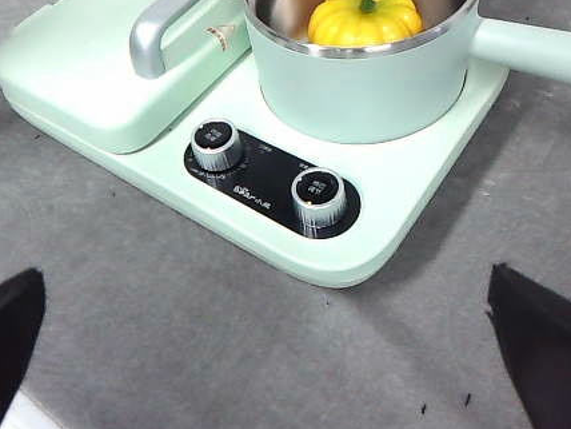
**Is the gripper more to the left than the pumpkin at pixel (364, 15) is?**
yes

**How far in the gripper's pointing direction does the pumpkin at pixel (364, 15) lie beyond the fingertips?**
326 mm

